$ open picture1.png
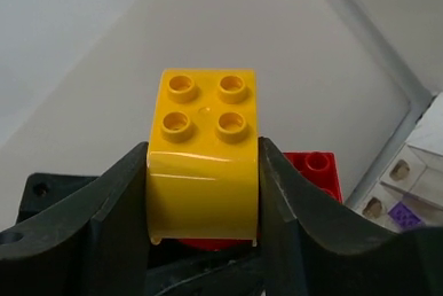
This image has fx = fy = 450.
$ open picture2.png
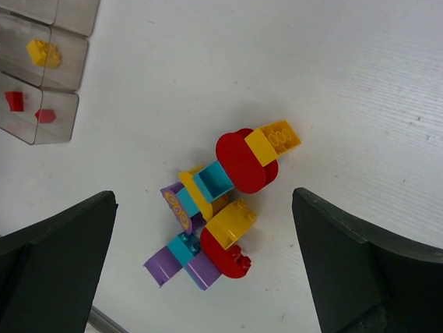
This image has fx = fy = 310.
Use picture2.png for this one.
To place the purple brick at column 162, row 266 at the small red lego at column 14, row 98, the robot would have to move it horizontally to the left in the image.
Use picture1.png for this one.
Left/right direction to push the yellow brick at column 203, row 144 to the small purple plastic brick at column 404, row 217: right.
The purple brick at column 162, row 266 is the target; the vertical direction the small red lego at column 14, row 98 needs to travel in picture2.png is down.
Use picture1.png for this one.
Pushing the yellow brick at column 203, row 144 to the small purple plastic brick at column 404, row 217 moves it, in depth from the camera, farther
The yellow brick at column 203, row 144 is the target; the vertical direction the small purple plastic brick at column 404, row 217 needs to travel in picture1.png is up.
